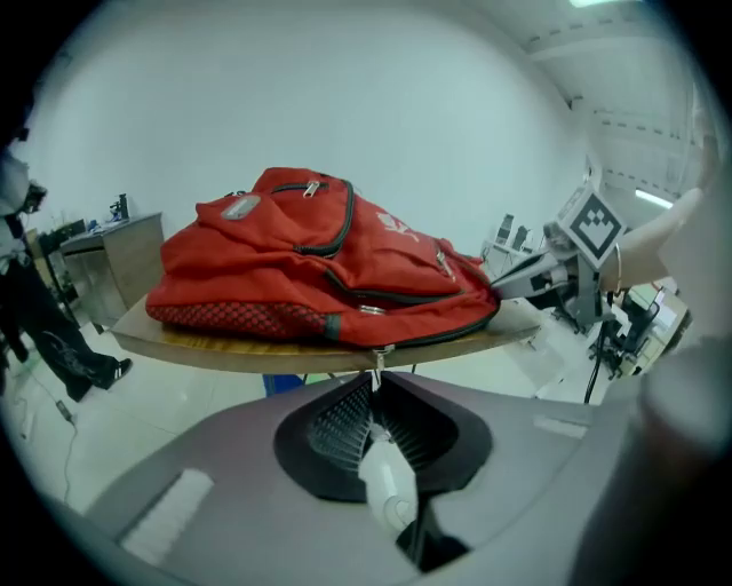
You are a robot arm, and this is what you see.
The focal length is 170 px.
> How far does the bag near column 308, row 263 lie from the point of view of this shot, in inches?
around 5.3 inches
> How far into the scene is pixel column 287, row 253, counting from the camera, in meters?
around 0.129 meters
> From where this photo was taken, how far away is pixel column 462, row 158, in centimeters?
around 87.7 centimeters
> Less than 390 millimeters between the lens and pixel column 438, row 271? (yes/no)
yes
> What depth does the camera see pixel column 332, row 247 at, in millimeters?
around 161 millimeters
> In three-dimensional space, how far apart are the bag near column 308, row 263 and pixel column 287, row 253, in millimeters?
around 19 millimeters
